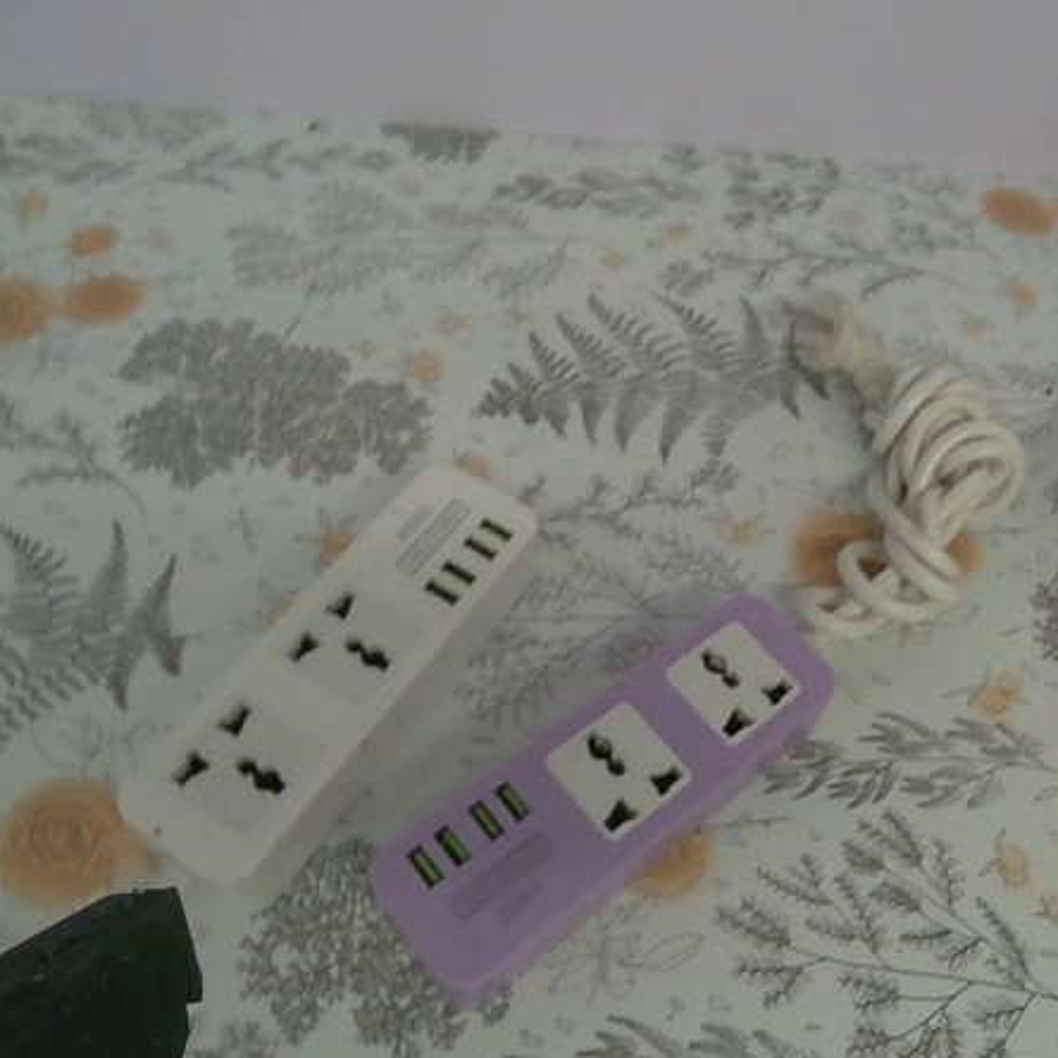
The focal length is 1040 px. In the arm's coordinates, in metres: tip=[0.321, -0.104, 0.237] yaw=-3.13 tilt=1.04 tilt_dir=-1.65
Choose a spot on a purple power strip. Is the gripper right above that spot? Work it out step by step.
Purple power strip: at (520, 856)
Spot straight below the gripper: below the picture
Gap right in the picture ≈ -0.010 m
Gap up in the picture ≈ 0.075 m
Picture right, in the arm's axes = (cos(yaw), sin(yaw)) = (cos(-3.13), sin(-3.13)) = (-1.000, -0.012)
Picture up, in the arm's axes = (-sin(yaw), cos(yaw)) = (0.012, -1.000)
Move = gap right × picture right + gap up × picture up = -0.010 × (-1.000, -0.012) + 0.075 × (0.012, -1.000) = (0.011, -0.075) m
Goal = tip + move = (0.321, -0.104) + (0.011, -0.075) = (0.332, -0.179) m
Distance to move = √(0.011² + (-0.075)²) = 0.076 m
Lined up (within 0.02 m)? 0.076 ≥ 0.02, so no
